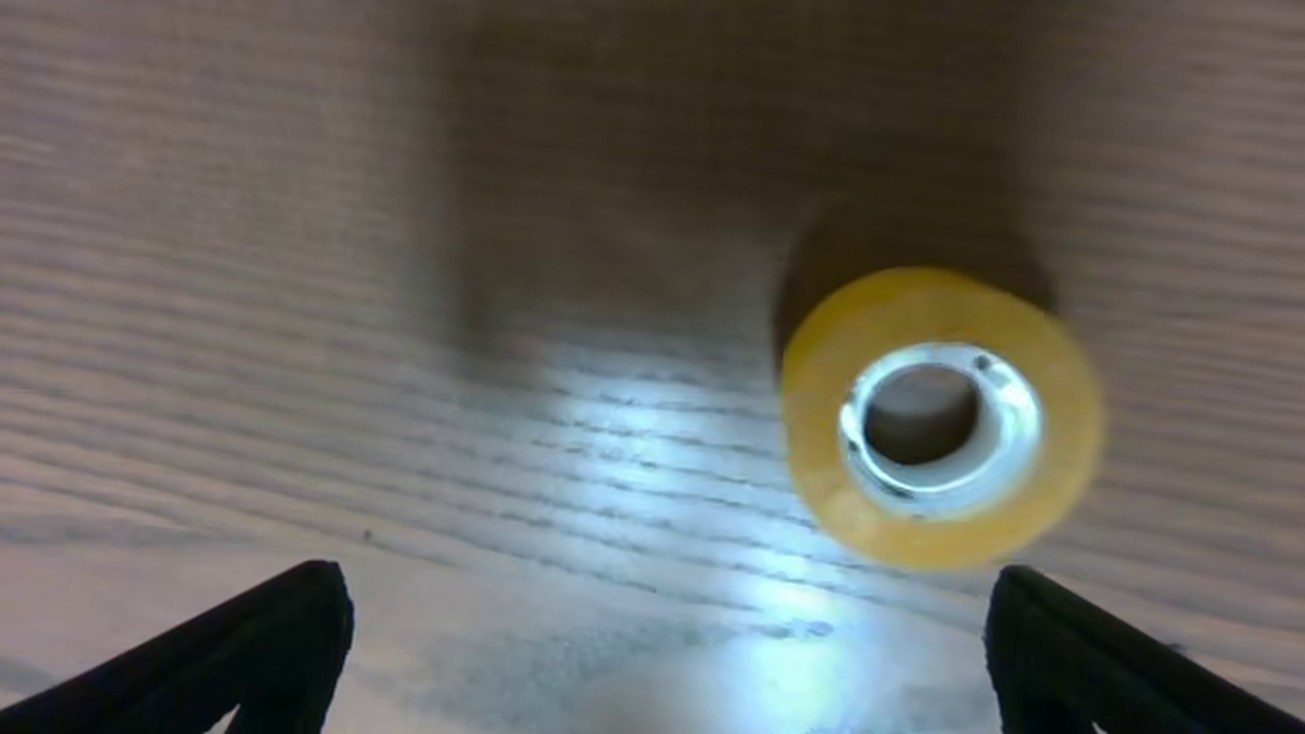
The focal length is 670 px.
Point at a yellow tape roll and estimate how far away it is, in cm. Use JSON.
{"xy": [912, 315], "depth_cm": 11.2}
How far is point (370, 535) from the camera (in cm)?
15.6
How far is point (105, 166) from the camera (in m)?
0.136
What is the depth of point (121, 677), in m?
0.061
